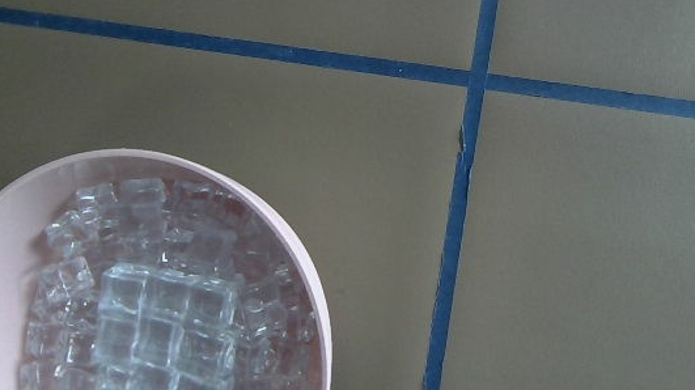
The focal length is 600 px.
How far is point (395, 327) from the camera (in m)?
0.366
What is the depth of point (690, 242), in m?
0.353
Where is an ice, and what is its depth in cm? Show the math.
Pixel: (37, 374)
Edge pixels: (18, 380), (54, 380)
Apparent size = 54 − 18 = 36 px
Physical size ≈ 2.0 cm
Depth = focal length × physical size / apparent size = 600 × 2.0 / 36 = 33.3 cm
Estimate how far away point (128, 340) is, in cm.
32.1
